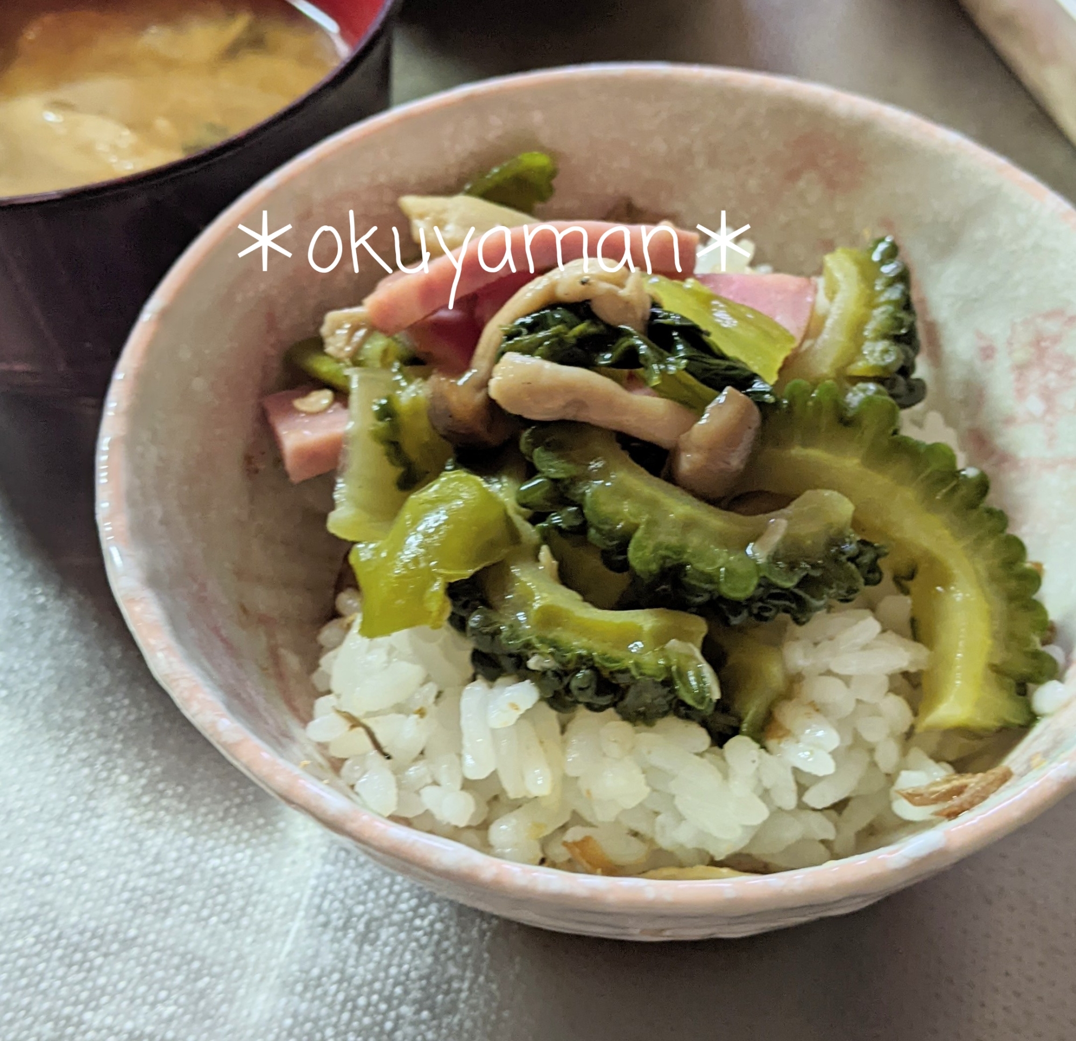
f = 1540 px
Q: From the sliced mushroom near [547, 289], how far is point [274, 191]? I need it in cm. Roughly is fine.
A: 5 cm
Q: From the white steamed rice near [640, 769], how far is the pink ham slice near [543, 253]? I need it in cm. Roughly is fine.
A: 7 cm
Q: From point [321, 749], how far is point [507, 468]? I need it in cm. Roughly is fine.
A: 4 cm
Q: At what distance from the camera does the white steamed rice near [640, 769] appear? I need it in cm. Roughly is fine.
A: 19 cm
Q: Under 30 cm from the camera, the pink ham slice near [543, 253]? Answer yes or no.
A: yes
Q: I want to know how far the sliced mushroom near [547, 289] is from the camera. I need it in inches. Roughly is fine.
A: 8 in
